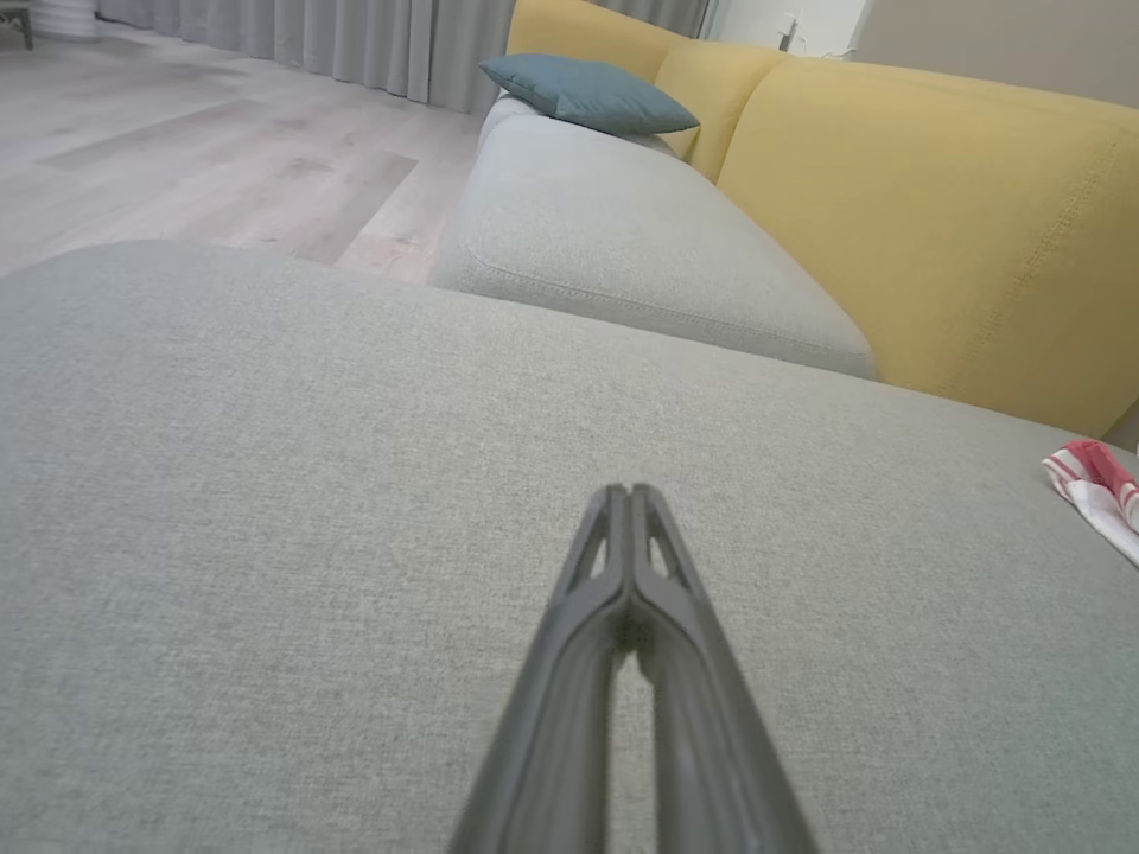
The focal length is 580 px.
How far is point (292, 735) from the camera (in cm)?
16.3
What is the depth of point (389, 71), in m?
3.121
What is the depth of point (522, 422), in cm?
30.2
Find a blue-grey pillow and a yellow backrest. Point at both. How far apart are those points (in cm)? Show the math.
Blue-grey pillow: at (596, 96), depth: about 152.9 cm
Yellow backrest: at (1012, 221), depth: about 63.8 cm
Difference across the image: about 85.8 cm
Depth difference = 152.9 - 63.8 = 89.1 cm
Distance = sqrt(difference across the image^2 + depth difference^2) = sqrt(85.8^2 + 89.1^2) = 123.7 cm
